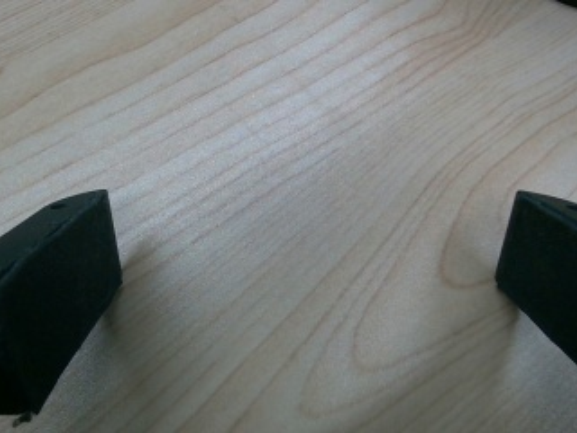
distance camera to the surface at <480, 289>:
3.8 in.
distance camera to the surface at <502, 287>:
3.7 in.
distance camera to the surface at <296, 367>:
3.5 in.
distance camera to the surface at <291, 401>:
3.3 in.
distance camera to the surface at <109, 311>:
3.6 in.
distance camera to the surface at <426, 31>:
5.0 in.
